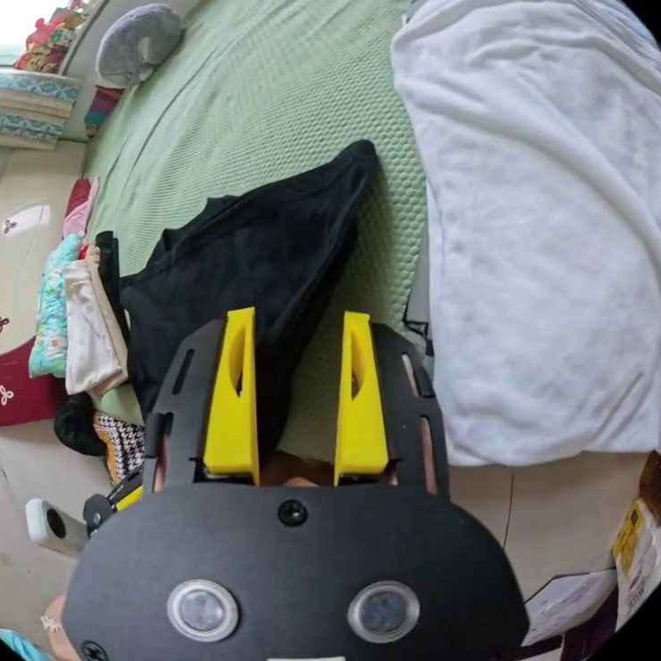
pixel <502, 351> distance to camera (cm): 12.2
pixel <521, 401> distance to camera (cm): 11.6
pixel <125, 208> distance to camera (cm): 43.2
